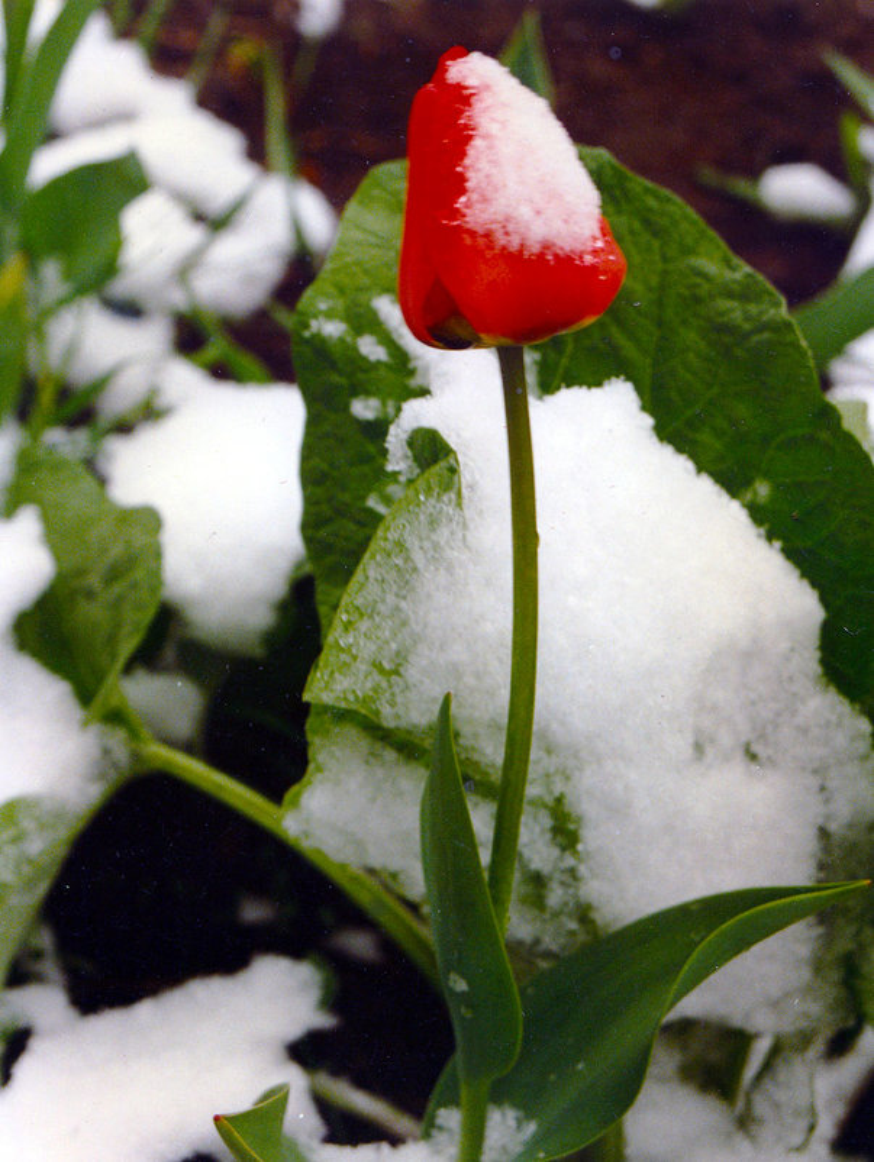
Input: From the narrow pointed leaf at column 465, row 923, how far is the tulip stem at column 519, row 633? Tell me briefly.
Output: About 0.063 m apart.
Input: How long is the narrow pointed leaf at column 465, row 923 please? Tell me briefly.
Output: 0.080 m end to end.
